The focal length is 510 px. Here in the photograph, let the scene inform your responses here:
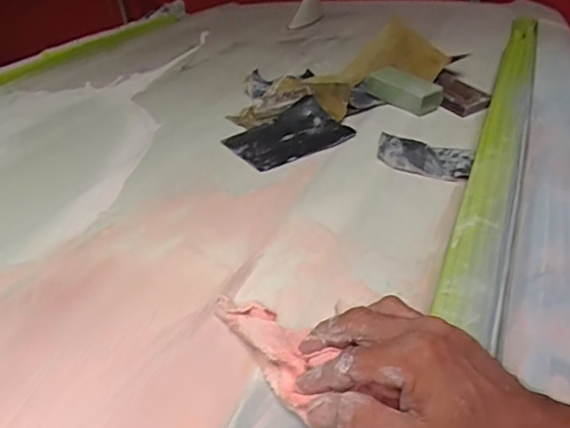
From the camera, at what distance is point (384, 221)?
50.7cm

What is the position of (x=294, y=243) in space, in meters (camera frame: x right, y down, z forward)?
(0.009, 0.027, 0.476)

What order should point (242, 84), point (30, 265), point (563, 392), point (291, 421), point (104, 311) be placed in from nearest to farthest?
point (291, 421) → point (563, 392) → point (104, 311) → point (30, 265) → point (242, 84)

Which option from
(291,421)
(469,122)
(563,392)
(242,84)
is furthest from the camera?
(242,84)

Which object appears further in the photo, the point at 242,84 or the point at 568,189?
the point at 242,84

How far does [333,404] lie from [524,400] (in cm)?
10.5

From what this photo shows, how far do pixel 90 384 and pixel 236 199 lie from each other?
255 mm

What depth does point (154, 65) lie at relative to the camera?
39.70 inches

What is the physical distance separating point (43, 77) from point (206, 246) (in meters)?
0.702

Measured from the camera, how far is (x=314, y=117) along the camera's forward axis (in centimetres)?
68.7

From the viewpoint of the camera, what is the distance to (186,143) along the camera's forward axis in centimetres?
68.9

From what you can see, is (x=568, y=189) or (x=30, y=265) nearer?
(x=30, y=265)

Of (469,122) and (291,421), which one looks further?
(469,122)

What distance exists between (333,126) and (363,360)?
41.5cm

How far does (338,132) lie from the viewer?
0.650 metres

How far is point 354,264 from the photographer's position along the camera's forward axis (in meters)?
0.461

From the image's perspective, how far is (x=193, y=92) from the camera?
851 millimetres

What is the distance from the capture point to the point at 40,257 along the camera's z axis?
0.491 m

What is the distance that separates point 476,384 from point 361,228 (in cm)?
23.5

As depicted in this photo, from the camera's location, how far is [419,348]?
282 mm

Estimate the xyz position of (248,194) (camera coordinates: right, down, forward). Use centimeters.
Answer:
(-4.1, -2.2, 57.0)

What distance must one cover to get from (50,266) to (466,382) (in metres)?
0.376

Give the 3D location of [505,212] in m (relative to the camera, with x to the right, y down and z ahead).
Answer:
(0.211, -0.001, 0.492)
